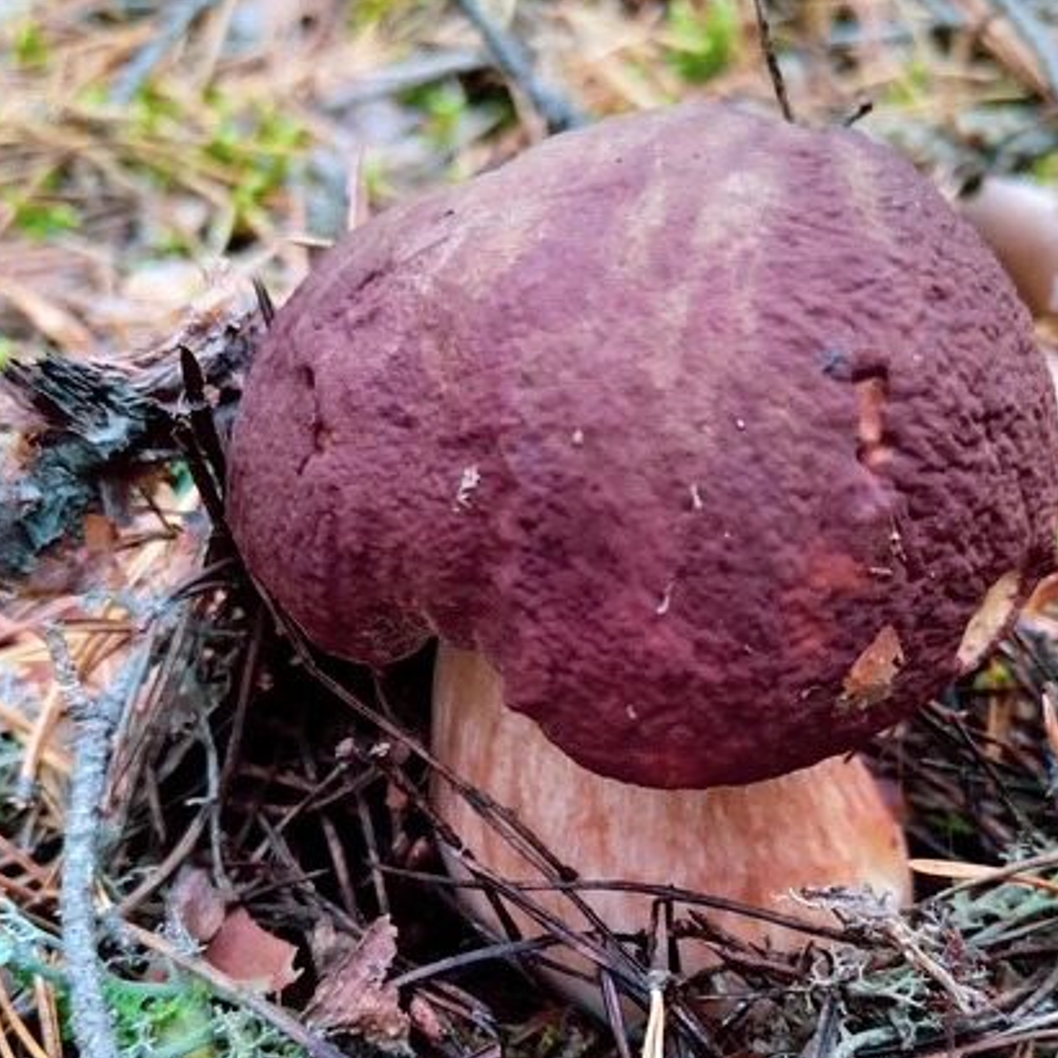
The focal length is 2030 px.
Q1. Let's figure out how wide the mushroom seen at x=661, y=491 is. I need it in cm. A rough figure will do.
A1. About 9 cm, judging by the image.

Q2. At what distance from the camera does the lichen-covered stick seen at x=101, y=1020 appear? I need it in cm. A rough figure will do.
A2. About 23 cm.

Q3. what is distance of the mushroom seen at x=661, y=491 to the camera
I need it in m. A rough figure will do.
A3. Its depth is about 0.21 m.

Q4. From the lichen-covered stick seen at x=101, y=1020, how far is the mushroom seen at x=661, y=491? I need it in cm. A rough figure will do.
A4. About 9 cm, straight-line.

